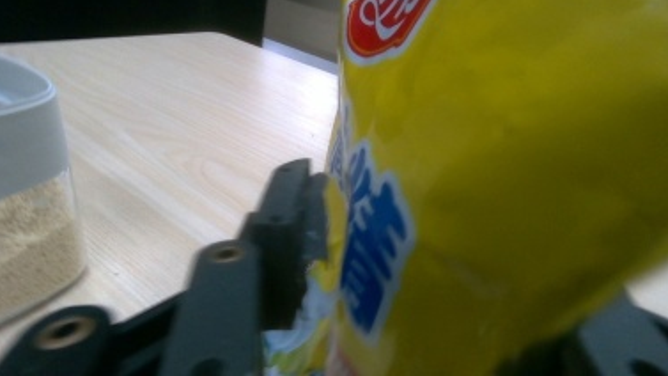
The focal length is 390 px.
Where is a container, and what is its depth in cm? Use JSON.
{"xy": [22, 247], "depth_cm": 16.7}
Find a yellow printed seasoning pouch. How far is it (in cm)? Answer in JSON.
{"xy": [520, 167], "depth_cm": 4.5}
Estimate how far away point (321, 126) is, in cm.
42.9
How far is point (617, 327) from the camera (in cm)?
5.7
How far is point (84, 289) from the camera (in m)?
0.20
